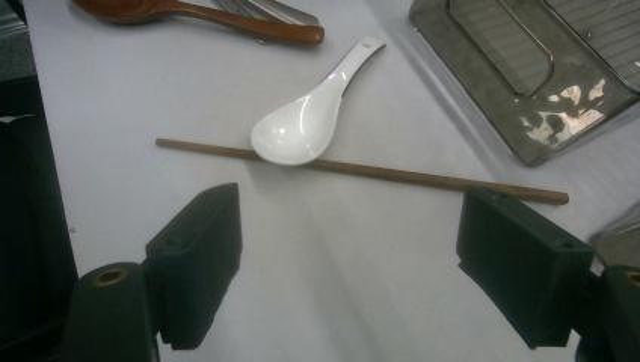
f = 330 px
how far away is the spot at pixel (417, 32) from the camera in this shot
A. 9.9 inches B. 20.4 inches
Answer:
A
How far apart, point to point, are the wooden spoon seen at (210, 18) and the white ceramic spoon seen at (302, 119)?
A. 1.9 inches B. 4.2 inches
Answer:
B
Given the spot at pixel (516, 239) and the spot at pixel (430, 181), return the one farther from the camera.
A. the spot at pixel (516, 239) B. the spot at pixel (430, 181)
Answer:
B
Guess how far the white ceramic spoon seen at (302, 119) is from the lens.
A. 7.8 inches B. 4.9 inches
Answer:
A
